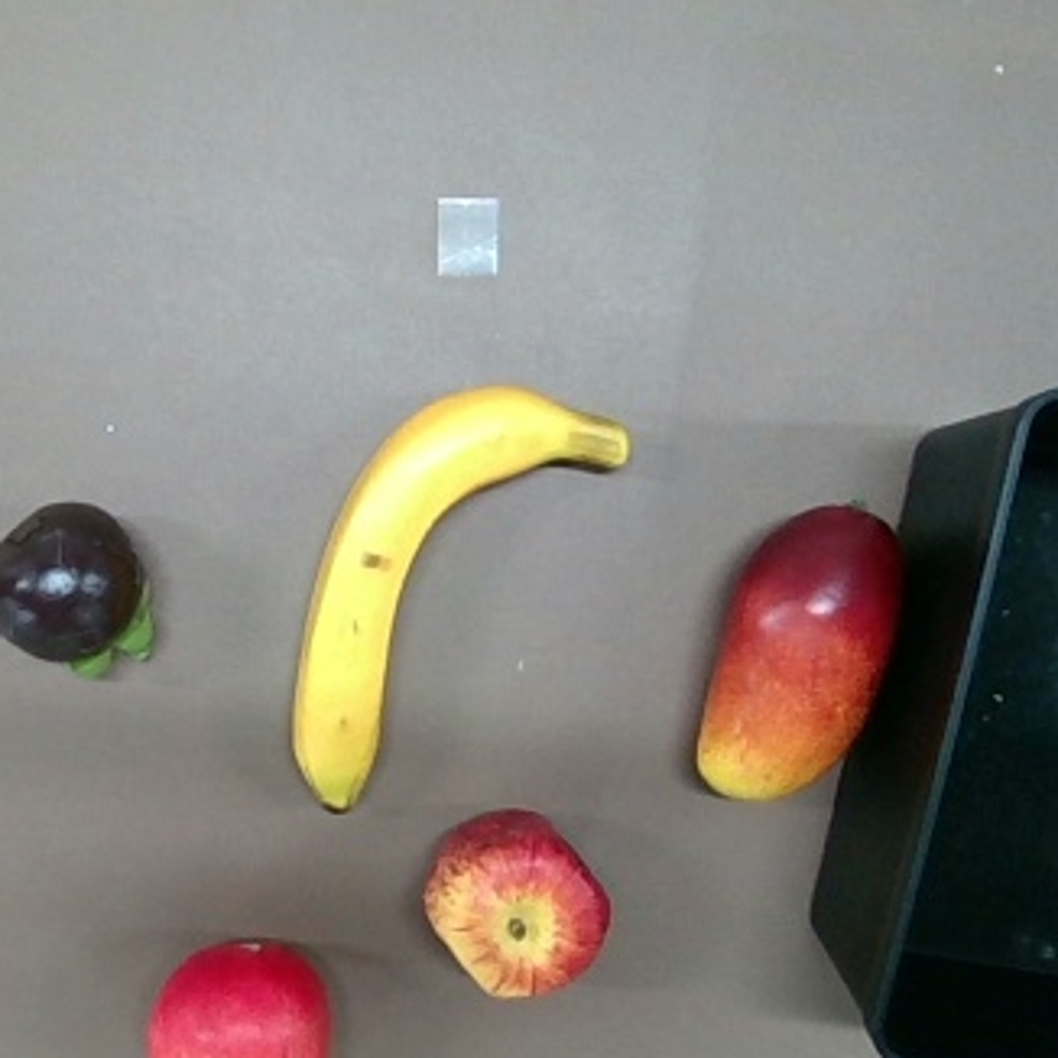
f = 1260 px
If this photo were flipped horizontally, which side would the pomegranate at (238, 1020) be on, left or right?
right
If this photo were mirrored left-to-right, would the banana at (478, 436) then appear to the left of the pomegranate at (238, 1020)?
yes
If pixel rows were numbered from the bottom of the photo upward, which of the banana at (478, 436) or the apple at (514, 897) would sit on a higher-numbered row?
the banana
